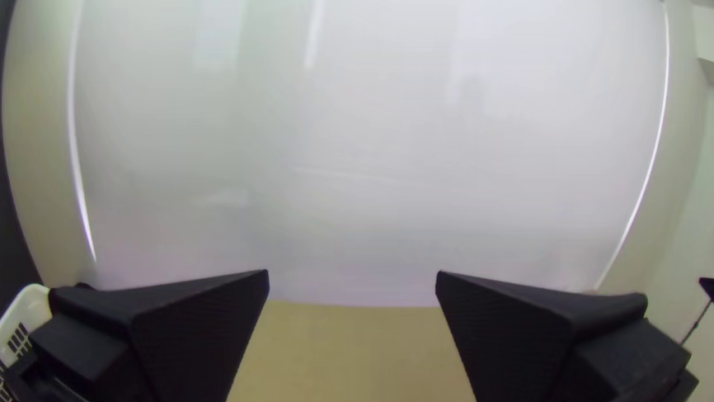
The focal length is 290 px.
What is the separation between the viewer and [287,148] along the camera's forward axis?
52.7 centimetres

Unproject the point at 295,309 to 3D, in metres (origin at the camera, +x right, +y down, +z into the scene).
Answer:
(-0.115, 0.204, 0.498)

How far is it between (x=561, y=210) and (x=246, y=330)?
0.85 m

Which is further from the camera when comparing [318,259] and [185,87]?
[318,259]

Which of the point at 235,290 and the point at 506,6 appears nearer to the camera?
the point at 235,290

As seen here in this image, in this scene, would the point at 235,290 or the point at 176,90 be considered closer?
the point at 235,290

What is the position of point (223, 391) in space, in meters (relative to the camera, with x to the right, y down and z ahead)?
(-0.041, 0.059, 0.067)

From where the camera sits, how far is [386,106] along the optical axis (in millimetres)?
519

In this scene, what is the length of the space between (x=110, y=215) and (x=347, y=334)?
65.1 centimetres

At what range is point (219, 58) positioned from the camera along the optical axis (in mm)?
444

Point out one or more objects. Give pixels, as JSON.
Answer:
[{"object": "white slotted basket", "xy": [3, 350]}]

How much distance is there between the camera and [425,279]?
68.7cm

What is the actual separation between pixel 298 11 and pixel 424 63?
0.26 meters

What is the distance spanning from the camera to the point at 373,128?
532 mm

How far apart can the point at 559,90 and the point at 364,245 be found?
619mm

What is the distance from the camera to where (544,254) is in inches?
28.40

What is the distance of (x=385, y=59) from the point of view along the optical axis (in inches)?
19.05

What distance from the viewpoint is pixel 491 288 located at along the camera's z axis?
7.3cm
